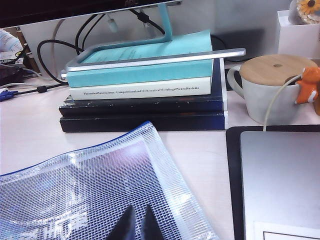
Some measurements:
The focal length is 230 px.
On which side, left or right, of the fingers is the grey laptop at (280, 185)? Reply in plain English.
To line up with the grey laptop at (280, 185), the gripper must shift right.
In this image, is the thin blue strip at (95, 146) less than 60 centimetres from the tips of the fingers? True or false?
true
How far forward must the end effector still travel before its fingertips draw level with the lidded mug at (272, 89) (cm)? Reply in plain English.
The remaining forward travel before the fingers are even with the lidded mug at (272, 89) is 22.1 centimetres.
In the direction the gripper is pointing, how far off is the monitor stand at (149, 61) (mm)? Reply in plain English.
Counting only the direction the gripper points, the monitor stand at (149, 61) is ahead of the jaw tips by 312 millimetres.
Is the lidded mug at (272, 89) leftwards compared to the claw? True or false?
false
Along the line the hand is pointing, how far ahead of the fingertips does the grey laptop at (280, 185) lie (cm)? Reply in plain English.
In the gripper's forward direction, the gap from the tips to the grey laptop at (280, 185) measures 10.1 centimetres.
